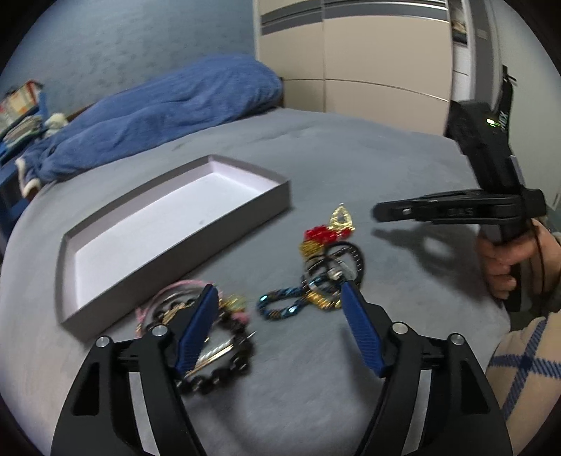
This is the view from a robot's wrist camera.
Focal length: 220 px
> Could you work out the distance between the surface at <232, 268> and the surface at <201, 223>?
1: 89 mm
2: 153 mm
1
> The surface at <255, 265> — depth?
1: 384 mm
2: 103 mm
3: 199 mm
3
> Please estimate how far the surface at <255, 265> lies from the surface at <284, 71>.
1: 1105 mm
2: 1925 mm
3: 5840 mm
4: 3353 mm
2
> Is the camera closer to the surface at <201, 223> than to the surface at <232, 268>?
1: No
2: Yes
1
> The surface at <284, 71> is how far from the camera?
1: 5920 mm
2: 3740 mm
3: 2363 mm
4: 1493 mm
4
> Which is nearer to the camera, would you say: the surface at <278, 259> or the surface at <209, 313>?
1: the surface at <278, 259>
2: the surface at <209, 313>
2
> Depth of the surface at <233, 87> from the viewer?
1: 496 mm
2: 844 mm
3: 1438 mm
2
